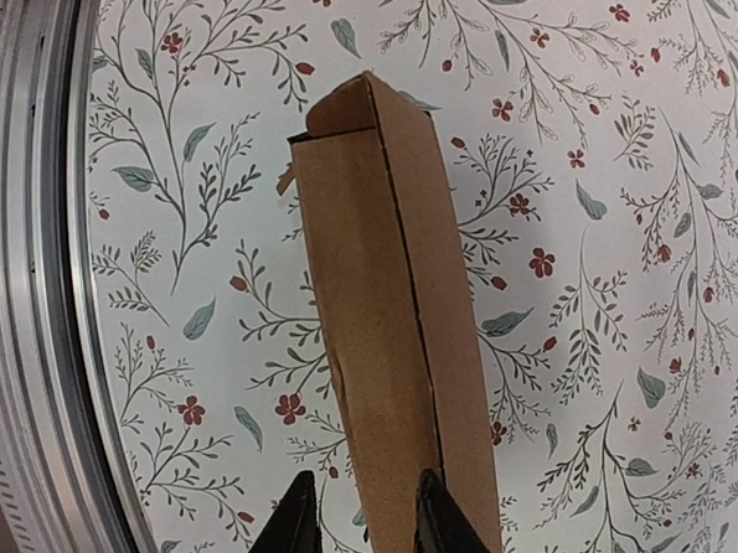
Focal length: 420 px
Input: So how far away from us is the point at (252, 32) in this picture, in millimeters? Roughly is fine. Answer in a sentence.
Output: The range from the camera to the point at (252, 32) is 229 mm.
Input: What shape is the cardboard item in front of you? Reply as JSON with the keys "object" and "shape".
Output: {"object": "cardboard box", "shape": "long, narrow rectangular box"}
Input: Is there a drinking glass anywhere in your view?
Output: No, there is no drinking glass in view.
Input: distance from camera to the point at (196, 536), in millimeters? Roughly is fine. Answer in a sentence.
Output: The estimated depth of the point at (196, 536) from the camera is 239 mm.
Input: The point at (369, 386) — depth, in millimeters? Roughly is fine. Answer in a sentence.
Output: The camera sees the point at (369, 386) at a depth of 139 mm.
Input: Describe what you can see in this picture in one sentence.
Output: A long brown cardboard box lies on a white surface patterned with red flowers and grey-green leaves, with dark gripper tips at the bottom edge and a ridged metallic strip along the left.
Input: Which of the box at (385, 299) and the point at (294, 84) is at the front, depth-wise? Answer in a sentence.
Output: For the box at (385, 299) versus the point at (294, 84), closer to the camera is the box at (385, 299).
